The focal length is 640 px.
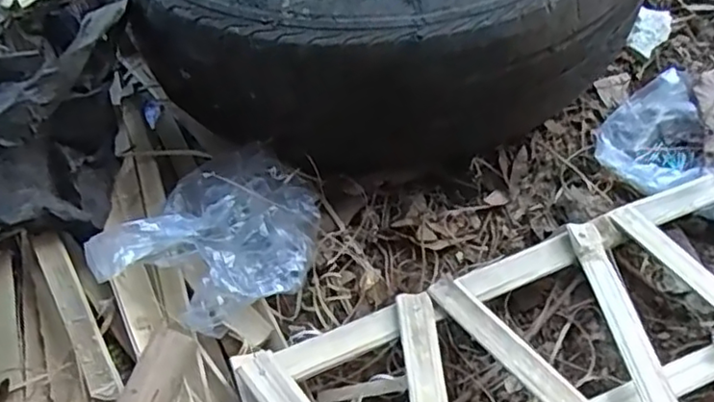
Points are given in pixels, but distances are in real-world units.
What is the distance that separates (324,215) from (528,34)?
247 mm

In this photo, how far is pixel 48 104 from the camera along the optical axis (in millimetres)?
532

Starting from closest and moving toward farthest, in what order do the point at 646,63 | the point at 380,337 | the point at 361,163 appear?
the point at 380,337, the point at 361,163, the point at 646,63

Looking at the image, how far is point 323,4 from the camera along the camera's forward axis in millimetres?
518

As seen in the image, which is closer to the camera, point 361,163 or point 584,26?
point 584,26

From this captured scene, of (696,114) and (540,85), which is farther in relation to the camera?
(696,114)

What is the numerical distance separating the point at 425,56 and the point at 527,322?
252 millimetres

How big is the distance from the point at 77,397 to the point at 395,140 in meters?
0.354

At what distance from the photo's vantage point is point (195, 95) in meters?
0.608

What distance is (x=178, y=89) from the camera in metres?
0.620

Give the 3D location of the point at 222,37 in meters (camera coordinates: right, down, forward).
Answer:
(-0.112, -0.137, 0.528)

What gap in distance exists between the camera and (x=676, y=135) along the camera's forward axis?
681mm

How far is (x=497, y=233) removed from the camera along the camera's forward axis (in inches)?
24.47

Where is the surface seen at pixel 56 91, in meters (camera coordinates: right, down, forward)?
(-0.257, -0.093, 0.538)

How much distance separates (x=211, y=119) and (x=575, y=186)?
368 mm

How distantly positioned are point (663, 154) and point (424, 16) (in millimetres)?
322

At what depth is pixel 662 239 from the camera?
57.0 cm

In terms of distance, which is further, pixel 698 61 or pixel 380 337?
pixel 698 61

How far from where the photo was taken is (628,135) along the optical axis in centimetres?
67.2

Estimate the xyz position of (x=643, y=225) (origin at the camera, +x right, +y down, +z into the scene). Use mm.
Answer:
(256, 22, 574)

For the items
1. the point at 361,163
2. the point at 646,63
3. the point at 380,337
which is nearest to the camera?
the point at 380,337

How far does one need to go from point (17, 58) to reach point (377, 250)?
35.7cm

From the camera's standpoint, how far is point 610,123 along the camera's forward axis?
67.2 cm
